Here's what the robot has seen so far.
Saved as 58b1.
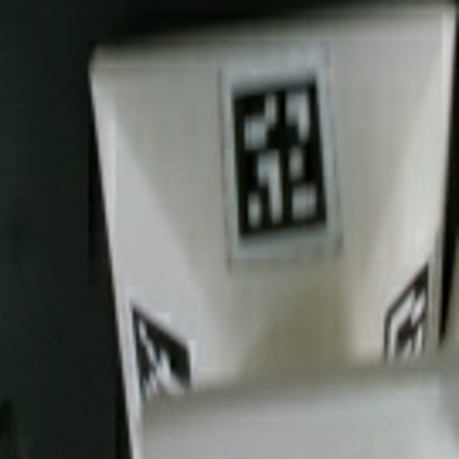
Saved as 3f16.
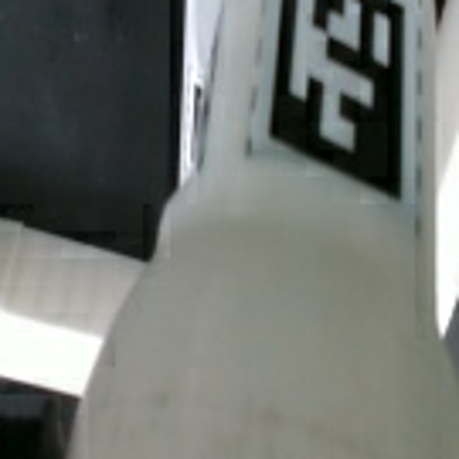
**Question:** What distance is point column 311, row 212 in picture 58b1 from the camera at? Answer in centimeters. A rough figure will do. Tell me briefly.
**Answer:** Roughly 13 cm.

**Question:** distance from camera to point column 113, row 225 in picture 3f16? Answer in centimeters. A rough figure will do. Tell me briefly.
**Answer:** 23 cm.

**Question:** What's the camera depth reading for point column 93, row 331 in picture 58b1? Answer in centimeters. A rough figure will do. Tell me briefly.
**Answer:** 15 cm, roughly.

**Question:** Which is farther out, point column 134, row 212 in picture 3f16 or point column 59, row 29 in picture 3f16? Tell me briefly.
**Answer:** Point column 134, row 212 in picture 3f16, by depth.

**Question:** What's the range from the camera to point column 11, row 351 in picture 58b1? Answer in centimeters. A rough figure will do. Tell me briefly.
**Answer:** About 15 cm from the camera.

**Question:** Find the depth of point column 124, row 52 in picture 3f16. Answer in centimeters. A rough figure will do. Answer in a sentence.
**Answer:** It's about 20 cm away.

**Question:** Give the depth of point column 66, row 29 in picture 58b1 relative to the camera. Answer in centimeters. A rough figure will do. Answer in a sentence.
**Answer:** It's 13 cm away.

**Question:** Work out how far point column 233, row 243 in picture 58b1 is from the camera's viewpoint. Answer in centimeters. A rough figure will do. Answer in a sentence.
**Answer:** The depth is 13 cm.

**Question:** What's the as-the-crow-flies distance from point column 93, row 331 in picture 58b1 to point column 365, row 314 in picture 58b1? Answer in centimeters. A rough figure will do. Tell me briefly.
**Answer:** Roughly 7 cm.

